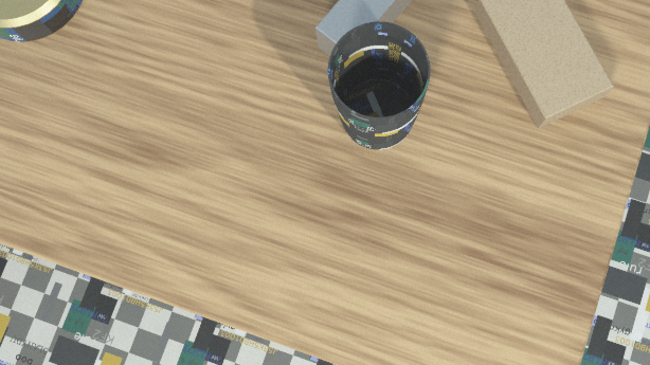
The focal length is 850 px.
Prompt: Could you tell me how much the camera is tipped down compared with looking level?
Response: 79 degrees

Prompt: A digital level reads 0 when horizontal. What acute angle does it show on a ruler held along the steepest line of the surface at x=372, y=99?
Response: 0 degrees

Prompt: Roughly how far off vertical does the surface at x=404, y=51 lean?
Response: 2 degrees

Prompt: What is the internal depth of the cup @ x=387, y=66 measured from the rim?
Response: 3.6 in

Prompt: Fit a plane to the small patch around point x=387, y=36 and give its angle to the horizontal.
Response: 88 degrees

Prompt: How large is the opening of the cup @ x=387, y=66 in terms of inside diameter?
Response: 2.2 in

